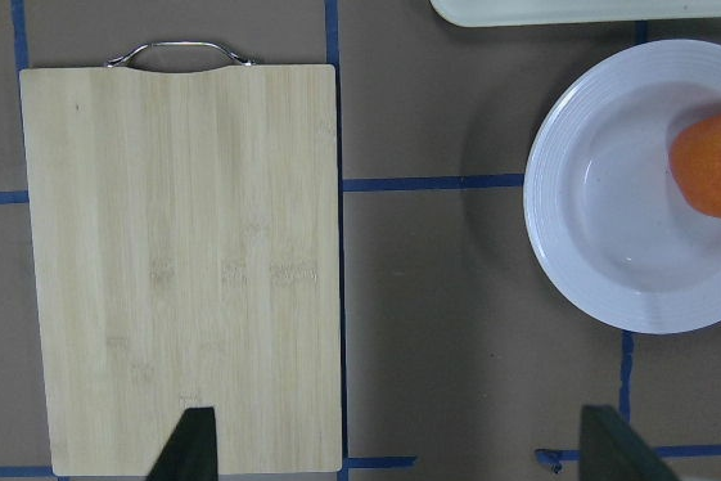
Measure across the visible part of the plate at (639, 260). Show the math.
True size ~ 21.8 cm
Opposite edges: (639, 45), (639, 331)
Size in pixels = 331 - 45 = 286 px
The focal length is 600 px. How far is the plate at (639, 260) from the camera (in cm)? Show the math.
Distance from the camera = focal length * true size / size in pixels = 600 * 21.8 / 286 = 45.7 cm
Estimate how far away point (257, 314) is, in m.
0.477
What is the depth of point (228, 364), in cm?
48.3
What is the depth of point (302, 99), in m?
0.453
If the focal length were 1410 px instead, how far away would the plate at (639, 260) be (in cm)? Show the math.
Distance from the camera = focal length * true size / size in pixels = 1410 * 21.8 / 286 = 107.5 cm
